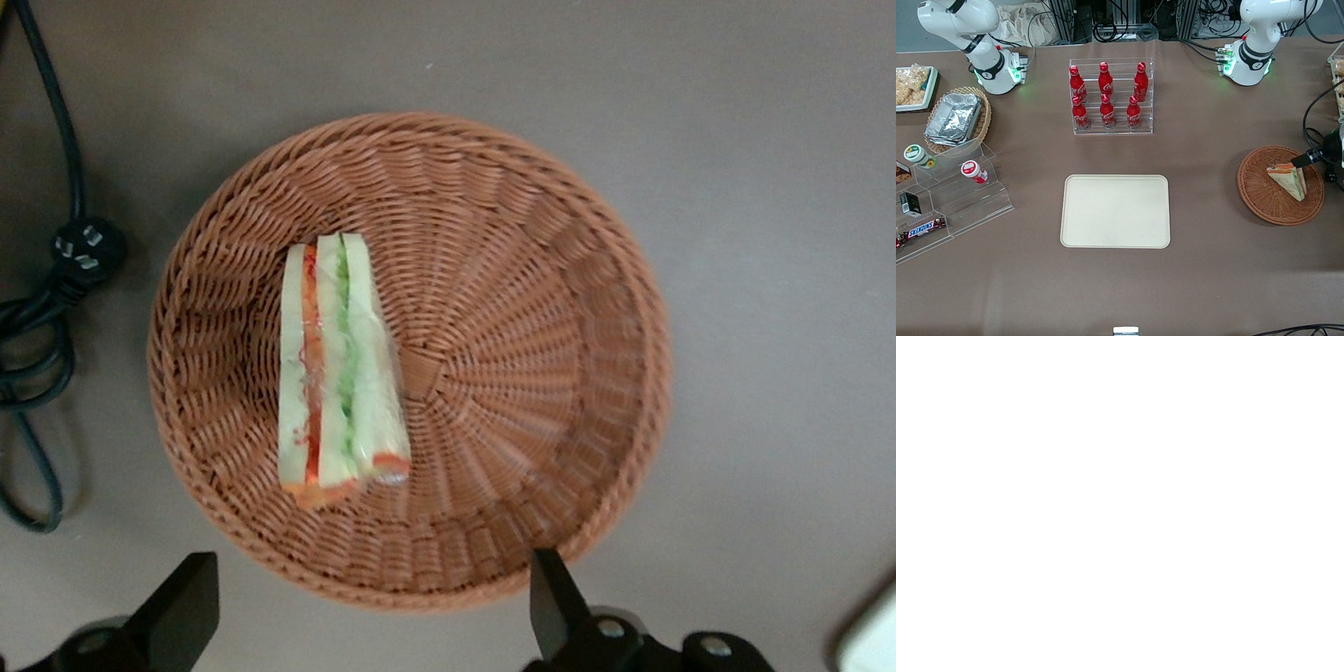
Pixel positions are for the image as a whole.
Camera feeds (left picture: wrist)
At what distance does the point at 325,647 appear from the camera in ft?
1.32

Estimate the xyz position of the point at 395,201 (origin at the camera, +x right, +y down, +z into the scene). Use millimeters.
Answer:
(-34, -86, 328)

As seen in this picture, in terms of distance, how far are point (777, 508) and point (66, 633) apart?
0.52 metres

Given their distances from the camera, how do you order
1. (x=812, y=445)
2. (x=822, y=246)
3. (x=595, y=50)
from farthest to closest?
(x=812, y=445) → (x=822, y=246) → (x=595, y=50)

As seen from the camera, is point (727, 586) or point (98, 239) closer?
point (98, 239)

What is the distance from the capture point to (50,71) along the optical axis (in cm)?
31.7

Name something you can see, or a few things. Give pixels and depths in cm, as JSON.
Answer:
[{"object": "sandwich", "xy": [340, 372], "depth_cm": 28.0}]

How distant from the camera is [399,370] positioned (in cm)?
34.7

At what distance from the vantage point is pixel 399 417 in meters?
0.28

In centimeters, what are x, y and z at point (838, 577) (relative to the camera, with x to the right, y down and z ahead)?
(27.9, 16.9, 39.0)

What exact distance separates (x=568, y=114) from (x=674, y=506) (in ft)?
0.89

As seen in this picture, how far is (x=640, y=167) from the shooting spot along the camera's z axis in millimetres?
331

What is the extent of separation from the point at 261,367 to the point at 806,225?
356mm

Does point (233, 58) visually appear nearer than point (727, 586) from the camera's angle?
Yes

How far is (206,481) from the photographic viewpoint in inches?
12.52

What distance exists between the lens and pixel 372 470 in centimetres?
26.1

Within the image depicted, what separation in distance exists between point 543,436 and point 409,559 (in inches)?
4.58

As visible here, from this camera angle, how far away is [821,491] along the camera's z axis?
1.233 feet
